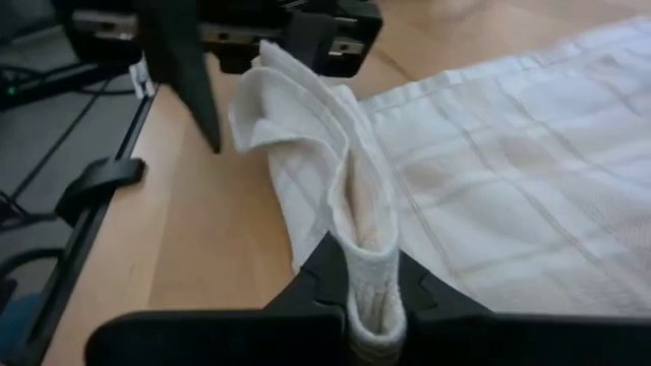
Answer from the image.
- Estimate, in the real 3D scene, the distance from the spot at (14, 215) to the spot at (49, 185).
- 21.8 centimeters
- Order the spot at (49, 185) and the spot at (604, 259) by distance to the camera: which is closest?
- The spot at (604, 259)
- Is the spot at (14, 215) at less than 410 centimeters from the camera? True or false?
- True
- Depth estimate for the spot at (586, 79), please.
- 19.3 centimeters
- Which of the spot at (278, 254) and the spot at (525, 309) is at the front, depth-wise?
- The spot at (525, 309)
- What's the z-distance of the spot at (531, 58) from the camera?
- 22.6 centimeters
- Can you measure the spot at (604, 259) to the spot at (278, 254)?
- 12.6 centimeters
